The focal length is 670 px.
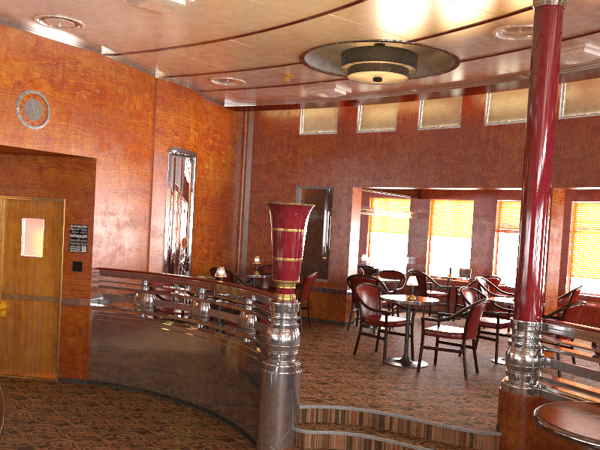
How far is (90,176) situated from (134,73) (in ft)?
4.63

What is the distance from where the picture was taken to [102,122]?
7.23 m

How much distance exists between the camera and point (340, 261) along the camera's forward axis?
9.90 metres

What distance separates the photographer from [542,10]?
4898mm

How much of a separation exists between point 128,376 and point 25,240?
1.92m

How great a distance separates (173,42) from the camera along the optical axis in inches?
264

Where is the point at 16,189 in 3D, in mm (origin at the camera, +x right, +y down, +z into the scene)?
(-3089, -384, 7259)

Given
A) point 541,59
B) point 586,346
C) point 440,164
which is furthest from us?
point 440,164

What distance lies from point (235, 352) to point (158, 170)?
3.17 m

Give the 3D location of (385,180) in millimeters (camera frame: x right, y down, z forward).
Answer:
(1216, -627, 9504)

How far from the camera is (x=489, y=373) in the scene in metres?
7.01

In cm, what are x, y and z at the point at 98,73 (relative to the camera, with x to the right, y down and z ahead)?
(-215, -161, 714)

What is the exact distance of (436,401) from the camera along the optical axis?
573 cm

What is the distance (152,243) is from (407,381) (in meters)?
3.63

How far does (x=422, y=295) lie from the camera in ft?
35.9

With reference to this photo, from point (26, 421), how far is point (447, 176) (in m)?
5.84

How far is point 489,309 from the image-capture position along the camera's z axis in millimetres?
11303

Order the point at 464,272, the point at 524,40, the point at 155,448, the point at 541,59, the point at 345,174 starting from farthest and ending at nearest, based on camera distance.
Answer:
the point at 464,272, the point at 345,174, the point at 524,40, the point at 155,448, the point at 541,59

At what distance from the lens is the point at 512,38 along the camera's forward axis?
597 centimetres

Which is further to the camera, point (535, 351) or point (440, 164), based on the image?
point (440, 164)

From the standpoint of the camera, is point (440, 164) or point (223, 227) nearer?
point (440, 164)

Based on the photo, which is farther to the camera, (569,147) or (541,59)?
(569,147)

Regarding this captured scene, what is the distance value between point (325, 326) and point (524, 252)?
5.07 meters
